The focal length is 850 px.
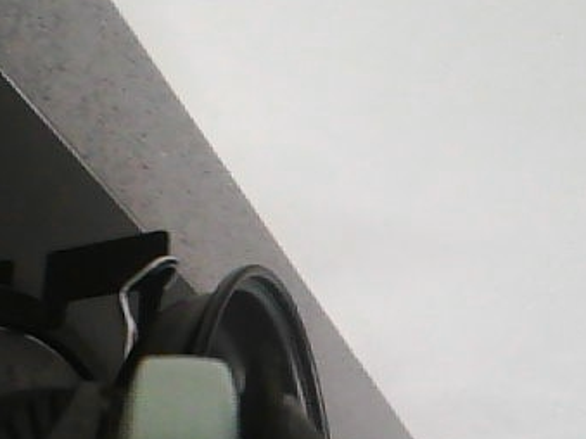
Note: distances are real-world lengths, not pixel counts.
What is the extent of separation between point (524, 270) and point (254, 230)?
180 millimetres

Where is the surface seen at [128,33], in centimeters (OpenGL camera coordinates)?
(-8.4, 9.5, -43.0)

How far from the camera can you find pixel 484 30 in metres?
0.41

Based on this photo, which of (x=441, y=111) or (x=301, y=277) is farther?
(x=301, y=277)

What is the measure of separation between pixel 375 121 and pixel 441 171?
57 mm

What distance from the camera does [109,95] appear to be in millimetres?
402

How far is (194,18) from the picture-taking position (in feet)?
1.38

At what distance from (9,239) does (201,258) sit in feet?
0.55

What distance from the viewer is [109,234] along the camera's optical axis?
0.38m

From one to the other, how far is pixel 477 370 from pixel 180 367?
62.8 cm

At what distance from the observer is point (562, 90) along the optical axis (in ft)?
1.45

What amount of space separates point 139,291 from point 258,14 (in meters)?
0.19

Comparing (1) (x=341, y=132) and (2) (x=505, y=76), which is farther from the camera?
(1) (x=341, y=132)

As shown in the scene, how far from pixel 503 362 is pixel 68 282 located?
1.565 ft

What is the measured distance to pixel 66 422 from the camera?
0.343 ft

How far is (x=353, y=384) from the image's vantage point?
69.0cm

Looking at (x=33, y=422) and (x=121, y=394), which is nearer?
(x=121, y=394)

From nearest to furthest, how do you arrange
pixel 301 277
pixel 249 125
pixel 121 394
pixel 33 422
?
pixel 121 394 → pixel 33 422 → pixel 249 125 → pixel 301 277

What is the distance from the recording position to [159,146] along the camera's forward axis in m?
0.44

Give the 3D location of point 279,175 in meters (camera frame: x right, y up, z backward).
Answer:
(-0.009, 0.027, -0.519)

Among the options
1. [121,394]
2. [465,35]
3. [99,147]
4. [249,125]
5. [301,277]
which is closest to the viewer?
[121,394]

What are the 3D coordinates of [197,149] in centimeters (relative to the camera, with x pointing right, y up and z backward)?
(-5.5, 4.0, -48.6)

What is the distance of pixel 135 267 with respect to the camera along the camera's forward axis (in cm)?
28.1
